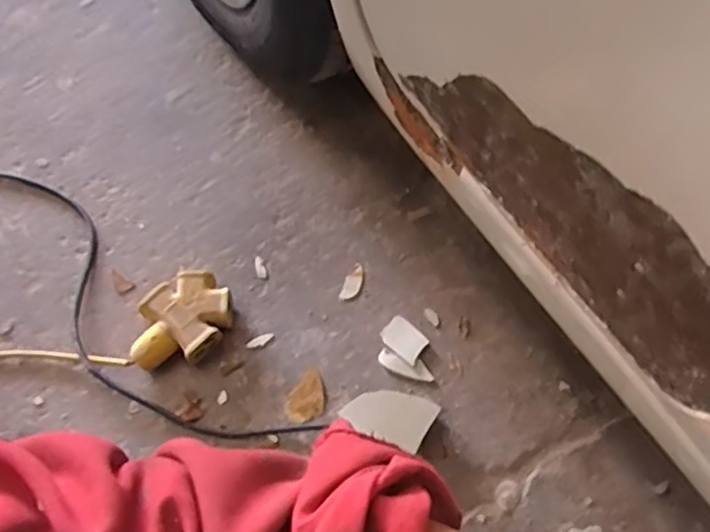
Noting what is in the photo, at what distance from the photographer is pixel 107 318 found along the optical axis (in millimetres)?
750

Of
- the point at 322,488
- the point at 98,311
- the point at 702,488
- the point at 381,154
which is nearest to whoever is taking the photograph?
the point at 322,488

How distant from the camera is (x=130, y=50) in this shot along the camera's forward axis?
0.929 metres

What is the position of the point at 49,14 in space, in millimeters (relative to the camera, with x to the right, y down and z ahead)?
(-418, -344, 947)

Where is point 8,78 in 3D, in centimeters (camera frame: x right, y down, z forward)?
(-44.6, -24.1, 89.1)

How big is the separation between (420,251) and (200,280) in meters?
0.248

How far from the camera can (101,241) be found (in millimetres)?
785

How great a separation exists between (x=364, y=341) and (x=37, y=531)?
53.4 cm

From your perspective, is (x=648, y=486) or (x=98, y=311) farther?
(x=98, y=311)

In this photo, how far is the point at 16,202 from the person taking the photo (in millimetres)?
808

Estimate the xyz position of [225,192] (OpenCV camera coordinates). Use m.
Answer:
(-0.155, -0.088, 0.822)

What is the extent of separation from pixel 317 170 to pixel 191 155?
6.19 inches

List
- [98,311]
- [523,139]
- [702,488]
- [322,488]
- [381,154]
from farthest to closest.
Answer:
1. [381,154]
2. [98,311]
3. [702,488]
4. [523,139]
5. [322,488]

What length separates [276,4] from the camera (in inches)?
25.85

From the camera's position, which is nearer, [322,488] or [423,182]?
[322,488]

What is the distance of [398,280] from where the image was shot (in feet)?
2.535

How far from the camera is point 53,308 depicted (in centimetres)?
75.3

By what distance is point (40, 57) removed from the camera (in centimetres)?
91.3

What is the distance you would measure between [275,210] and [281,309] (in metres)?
0.127

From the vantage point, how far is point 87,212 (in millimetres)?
796

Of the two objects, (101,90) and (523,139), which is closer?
(523,139)

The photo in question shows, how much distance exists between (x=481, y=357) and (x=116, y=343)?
39.1 centimetres

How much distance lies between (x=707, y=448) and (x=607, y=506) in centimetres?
11.9
